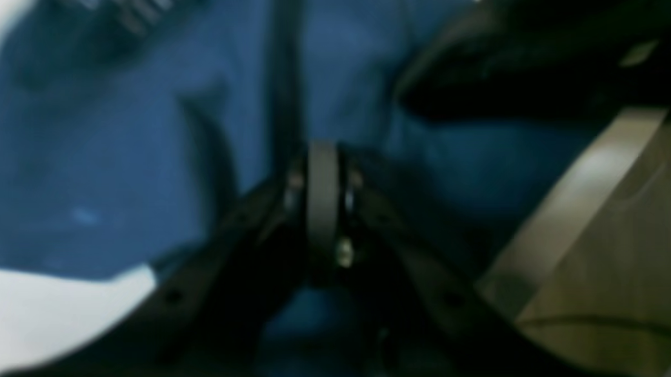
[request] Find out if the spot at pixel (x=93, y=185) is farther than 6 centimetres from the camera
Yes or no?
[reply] Yes
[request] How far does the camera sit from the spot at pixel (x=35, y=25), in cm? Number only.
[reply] 13.2
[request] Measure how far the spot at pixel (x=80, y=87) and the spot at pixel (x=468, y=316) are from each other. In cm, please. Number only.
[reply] 15.3
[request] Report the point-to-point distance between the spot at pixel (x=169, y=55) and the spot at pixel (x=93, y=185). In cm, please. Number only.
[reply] 5.9
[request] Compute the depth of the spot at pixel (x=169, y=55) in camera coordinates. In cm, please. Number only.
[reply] 13.5
